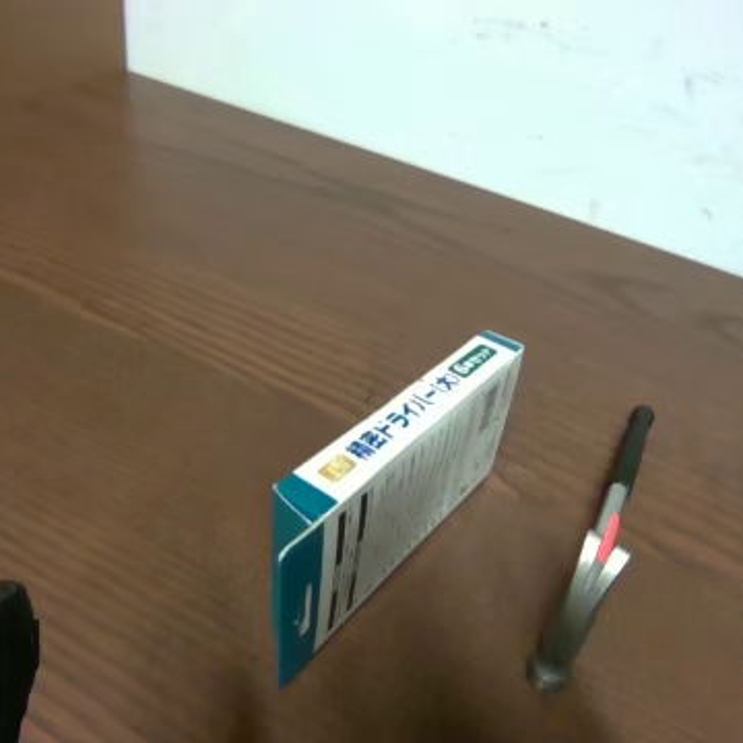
* **the box at (380, 486) left-right relation to gripper:** left
* **the box at (380, 486) ahead of fingertips along the gripper's pointing direction:** 11.7 cm
